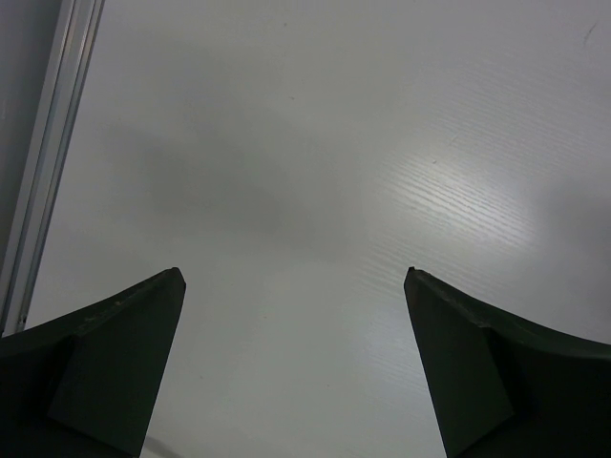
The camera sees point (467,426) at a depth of 4 inches.
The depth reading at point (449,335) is 4 inches.
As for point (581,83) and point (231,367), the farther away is point (231,367).
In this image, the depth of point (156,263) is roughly 13 inches.
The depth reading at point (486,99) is 11 inches.
